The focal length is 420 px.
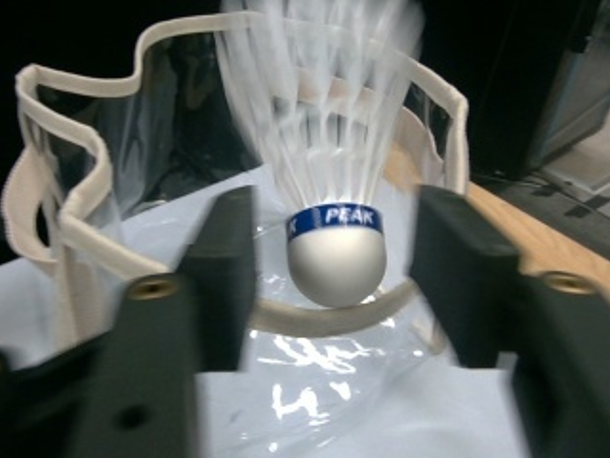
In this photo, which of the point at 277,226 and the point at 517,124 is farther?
the point at 517,124

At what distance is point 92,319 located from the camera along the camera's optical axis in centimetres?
15.8

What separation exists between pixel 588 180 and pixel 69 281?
194.4cm

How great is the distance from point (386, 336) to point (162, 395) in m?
0.30

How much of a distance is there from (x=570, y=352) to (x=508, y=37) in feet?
4.61

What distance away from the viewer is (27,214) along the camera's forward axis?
0.22 m

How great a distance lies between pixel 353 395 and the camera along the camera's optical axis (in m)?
0.30

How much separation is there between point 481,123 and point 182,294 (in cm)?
156.9

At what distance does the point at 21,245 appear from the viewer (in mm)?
198

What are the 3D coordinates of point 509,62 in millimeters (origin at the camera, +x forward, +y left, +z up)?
(1267, -632, 514)

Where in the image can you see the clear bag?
(96, 218)

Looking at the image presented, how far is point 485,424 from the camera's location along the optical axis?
279 millimetres

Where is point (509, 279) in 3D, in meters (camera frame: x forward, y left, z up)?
(0.076, -0.038, -0.009)

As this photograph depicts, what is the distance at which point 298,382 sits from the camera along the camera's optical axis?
1.006 ft

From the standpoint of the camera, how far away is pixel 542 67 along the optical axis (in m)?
1.29

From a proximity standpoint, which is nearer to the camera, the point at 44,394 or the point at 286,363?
the point at 44,394

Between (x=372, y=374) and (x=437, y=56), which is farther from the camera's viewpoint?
(x=437, y=56)

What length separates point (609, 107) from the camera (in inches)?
71.71
